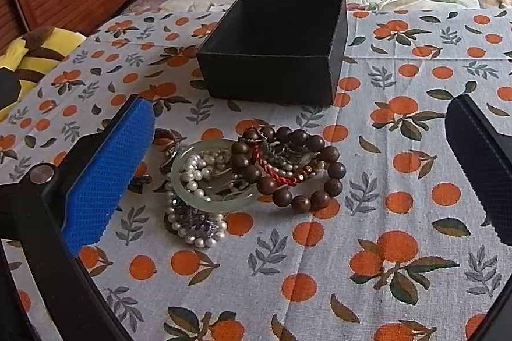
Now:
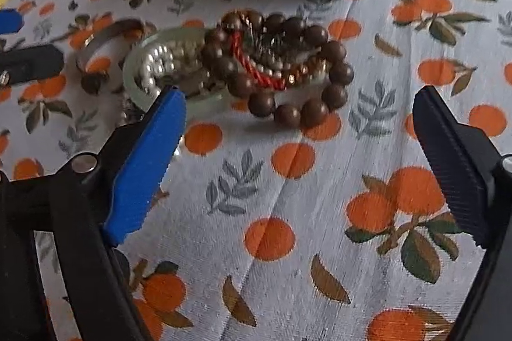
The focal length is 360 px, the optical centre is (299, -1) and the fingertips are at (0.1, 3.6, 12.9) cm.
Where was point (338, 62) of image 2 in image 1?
[334, 162]
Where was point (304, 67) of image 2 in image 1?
[309, 167]
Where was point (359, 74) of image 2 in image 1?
[349, 169]
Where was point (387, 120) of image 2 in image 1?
[372, 200]
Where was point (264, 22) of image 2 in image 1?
[274, 134]
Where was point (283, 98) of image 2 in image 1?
[296, 192]
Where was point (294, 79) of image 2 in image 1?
[303, 177]
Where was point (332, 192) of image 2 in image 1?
[338, 253]
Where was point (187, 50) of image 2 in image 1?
[215, 157]
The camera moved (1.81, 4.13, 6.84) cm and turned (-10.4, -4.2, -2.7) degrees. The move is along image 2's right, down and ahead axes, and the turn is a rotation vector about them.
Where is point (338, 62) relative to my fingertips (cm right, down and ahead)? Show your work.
In image 1: (334, 162)
Lens distortion: too large to triangulate
Depth by eye ≈ 18.9 cm
Right of the camera = (x − centre x) × depth ÷ focal length = (338 − 299) × 18.9 ÷ 360 = 2.0 cm
Down from the camera = (y − centre y) × depth ÷ focal length = (62 − (-1)) × 18.9 ÷ 360 = 3.3 cm
From the fingertips = (right, down, depth) − fingertips = (2.0, 3.3, 18.9) − (0.1, 3.6, 12.9) = (1.9, -0.3, 6.0) cm
Between the fingers? no
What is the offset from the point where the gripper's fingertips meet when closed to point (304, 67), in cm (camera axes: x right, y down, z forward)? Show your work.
In image 1: (309, 167)
Lens distortion: too large to triangulate
Depth by eye ≈ 19.6 cm
Right of the camera = (x − centre x) × depth ÷ focal length = (304 − 299) × 19.6 ÷ 360 = 0.3 cm
Down from the camera = (y − centre y) × depth ÷ focal length = (67 − (-1)) × 19.6 ÷ 360 = 3.7 cm
From the fingertips = (right, down, depth) − fingertips = (0.3, 3.7, 19.6) − (0.1, 3.6, 12.9) = (0.2, 0.1, 6.7) cm
Between the fingers? no
